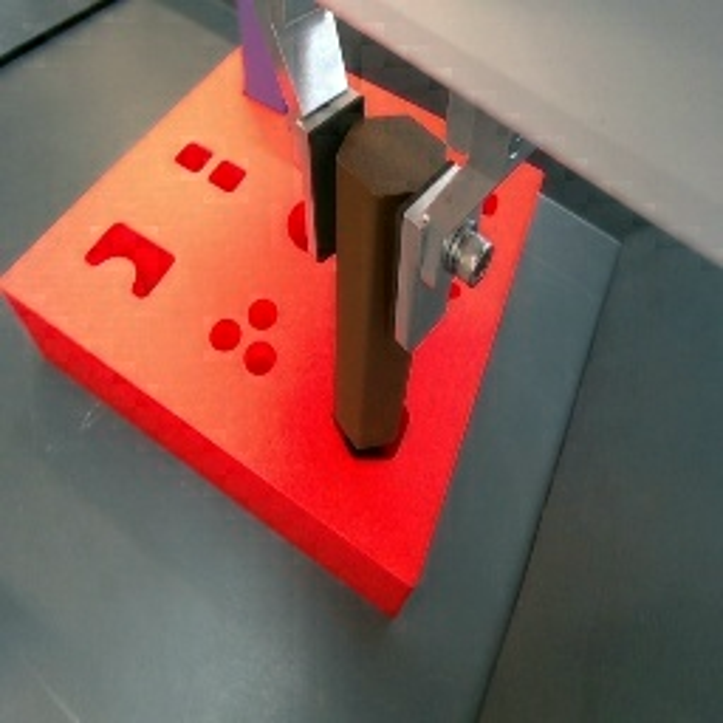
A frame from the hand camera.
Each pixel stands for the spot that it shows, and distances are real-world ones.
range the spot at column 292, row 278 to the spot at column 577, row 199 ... 253 millimeters
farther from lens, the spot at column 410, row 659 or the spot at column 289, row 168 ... the spot at column 289, row 168
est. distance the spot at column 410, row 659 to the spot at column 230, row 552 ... 97 millimeters
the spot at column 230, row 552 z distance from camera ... 221 millimeters
